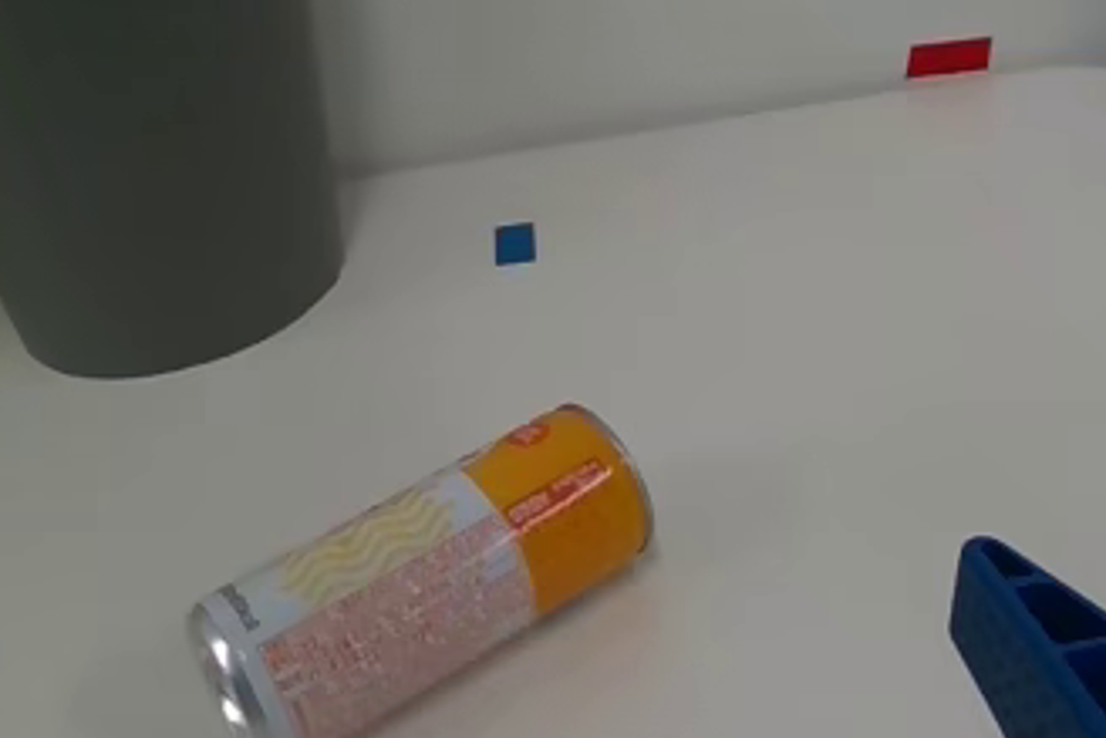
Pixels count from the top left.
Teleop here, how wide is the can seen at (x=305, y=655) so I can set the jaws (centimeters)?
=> 5
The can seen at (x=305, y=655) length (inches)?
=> 5
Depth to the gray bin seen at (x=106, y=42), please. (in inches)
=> 19
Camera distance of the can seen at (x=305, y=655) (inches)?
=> 14
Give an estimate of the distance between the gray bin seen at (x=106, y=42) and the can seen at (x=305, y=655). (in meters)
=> 0.25
